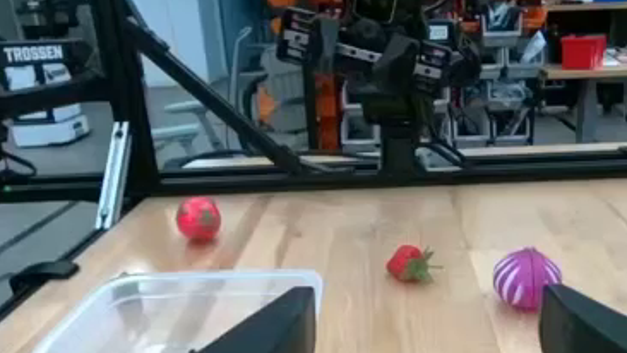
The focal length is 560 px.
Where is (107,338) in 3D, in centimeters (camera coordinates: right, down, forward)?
(-15.0, 11.9, 41.6)

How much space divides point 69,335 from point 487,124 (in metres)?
2.301

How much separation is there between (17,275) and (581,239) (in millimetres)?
571

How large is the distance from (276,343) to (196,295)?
372 millimetres

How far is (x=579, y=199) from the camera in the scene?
0.653 meters

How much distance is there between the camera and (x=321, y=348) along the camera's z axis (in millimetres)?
410

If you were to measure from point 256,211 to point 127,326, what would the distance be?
0.289 meters

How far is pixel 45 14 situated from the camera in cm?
384.6

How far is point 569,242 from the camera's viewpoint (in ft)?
1.773

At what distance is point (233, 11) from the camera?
4.516m

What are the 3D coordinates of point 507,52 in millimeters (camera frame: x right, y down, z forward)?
(820, -521, 2293)

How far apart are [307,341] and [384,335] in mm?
343

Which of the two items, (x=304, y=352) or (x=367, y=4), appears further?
(x=367, y=4)

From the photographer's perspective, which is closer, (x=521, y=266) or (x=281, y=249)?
(x=521, y=266)

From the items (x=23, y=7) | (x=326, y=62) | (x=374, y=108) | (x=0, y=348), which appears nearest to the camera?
(x=0, y=348)

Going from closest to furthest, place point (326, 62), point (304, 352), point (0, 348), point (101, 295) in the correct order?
point (304, 352), point (101, 295), point (0, 348), point (326, 62)

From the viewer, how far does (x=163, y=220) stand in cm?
71.3

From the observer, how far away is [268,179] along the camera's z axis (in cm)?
77.6

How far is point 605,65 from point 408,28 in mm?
2148

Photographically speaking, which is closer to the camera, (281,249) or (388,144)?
(281,249)

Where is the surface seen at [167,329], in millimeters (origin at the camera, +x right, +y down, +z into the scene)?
(-115, 122, 447)

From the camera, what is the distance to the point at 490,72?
2.284 metres

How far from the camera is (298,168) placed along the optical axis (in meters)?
0.767
